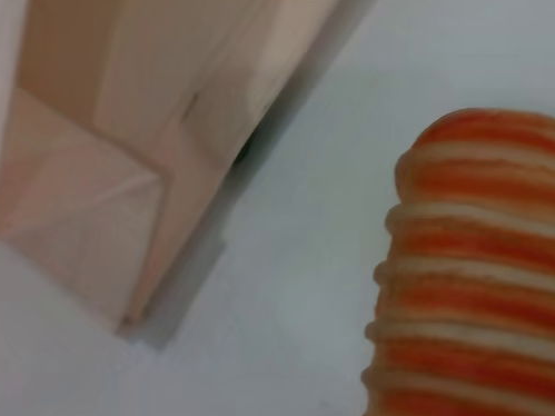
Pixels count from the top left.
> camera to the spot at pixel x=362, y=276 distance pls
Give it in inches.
9
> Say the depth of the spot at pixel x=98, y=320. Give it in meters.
0.23
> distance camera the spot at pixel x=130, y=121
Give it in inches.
10
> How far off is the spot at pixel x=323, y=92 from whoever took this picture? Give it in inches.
10
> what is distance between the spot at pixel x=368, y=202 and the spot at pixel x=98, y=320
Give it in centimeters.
10
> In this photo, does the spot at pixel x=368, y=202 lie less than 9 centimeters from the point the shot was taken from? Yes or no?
no
